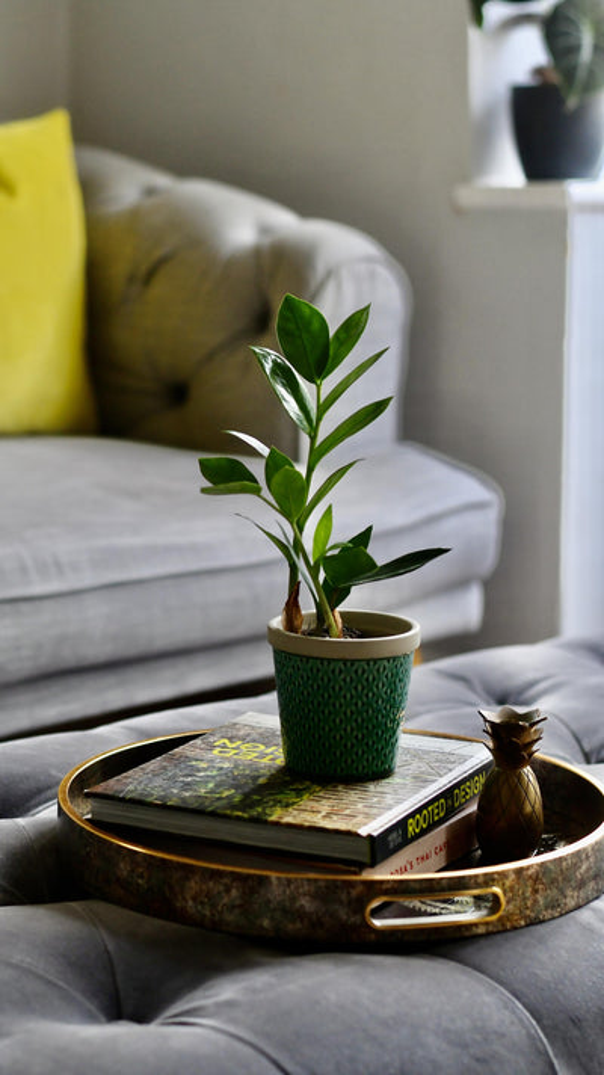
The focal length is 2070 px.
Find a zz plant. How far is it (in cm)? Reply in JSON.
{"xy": [302, 479], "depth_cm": 152.5}
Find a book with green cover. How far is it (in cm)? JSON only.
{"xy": [292, 803], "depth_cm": 147.9}
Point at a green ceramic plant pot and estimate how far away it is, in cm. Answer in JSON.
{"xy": [343, 695], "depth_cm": 152.5}
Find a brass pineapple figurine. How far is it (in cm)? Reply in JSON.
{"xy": [511, 787], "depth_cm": 151.5}
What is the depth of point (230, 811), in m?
1.46
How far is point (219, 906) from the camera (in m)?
1.42
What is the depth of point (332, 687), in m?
1.53
